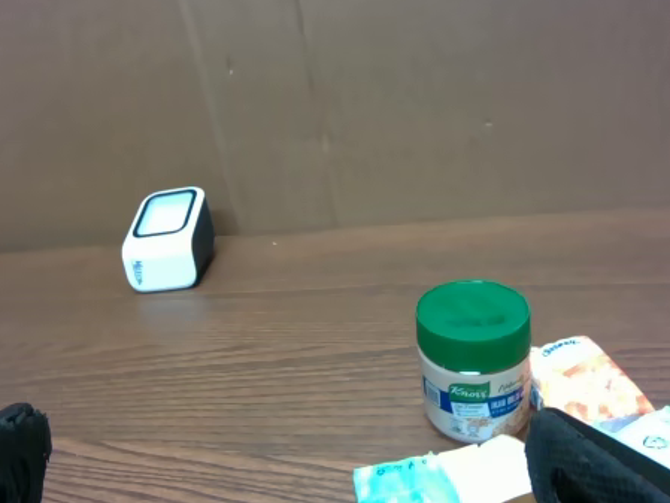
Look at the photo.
measured depth of the point at <663, 409> (mm): 253
distance from the point at <108, 138> to the point at <399, 335> (mm): 514
distant one of the point at <608, 384>, the point at <442, 494>: point at <608, 384>
estimated depth of the point at <399, 335> (mm): 420
nearer the camera, the point at <108, 138> or the point at <561, 244>: point at <561, 244>
3D dist the point at <663, 409> to the point at <561, 244> (mm): 284
